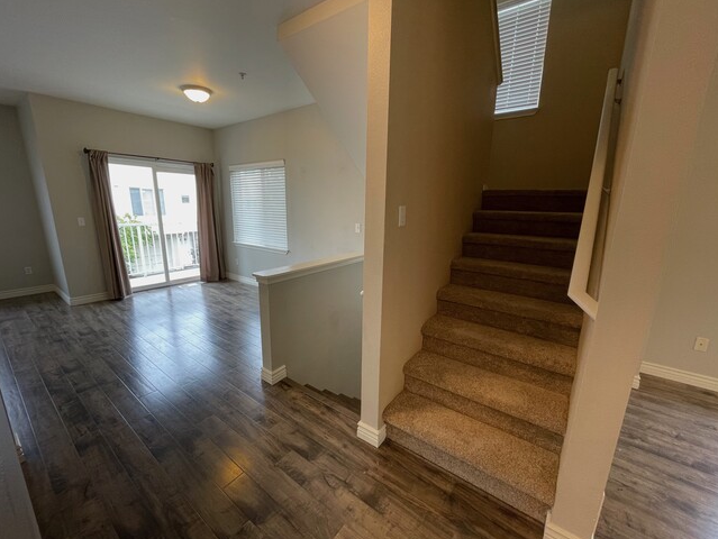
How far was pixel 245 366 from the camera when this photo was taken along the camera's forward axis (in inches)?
105

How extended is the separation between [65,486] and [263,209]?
13.4 ft

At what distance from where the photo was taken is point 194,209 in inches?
219

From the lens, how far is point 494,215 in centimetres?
272

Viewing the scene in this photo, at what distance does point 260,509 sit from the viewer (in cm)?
141

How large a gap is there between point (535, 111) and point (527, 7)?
1088 millimetres

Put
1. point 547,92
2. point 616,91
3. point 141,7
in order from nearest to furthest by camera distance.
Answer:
point 616,91 < point 141,7 < point 547,92

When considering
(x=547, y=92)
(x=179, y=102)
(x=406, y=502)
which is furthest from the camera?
(x=179, y=102)

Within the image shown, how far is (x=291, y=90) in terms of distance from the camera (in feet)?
11.7

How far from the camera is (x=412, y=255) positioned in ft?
6.18

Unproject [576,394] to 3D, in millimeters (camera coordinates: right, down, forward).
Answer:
(875, 503, 1191)

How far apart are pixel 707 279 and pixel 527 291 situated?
1491 millimetres

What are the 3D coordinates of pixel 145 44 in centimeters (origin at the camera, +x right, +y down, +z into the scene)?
(-182, -192, 258)

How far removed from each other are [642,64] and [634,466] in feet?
6.56

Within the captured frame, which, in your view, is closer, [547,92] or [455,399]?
[455,399]

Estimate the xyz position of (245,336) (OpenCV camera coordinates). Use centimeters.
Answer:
(-125, 74, 331)

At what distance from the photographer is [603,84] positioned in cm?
303

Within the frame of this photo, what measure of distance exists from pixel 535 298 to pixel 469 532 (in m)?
1.47

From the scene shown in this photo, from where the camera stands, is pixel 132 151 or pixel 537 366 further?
pixel 132 151

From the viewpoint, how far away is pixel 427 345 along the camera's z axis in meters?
2.13

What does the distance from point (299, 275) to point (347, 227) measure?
5.16 ft

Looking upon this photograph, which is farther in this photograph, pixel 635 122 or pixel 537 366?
pixel 537 366

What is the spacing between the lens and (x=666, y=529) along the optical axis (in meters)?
1.34
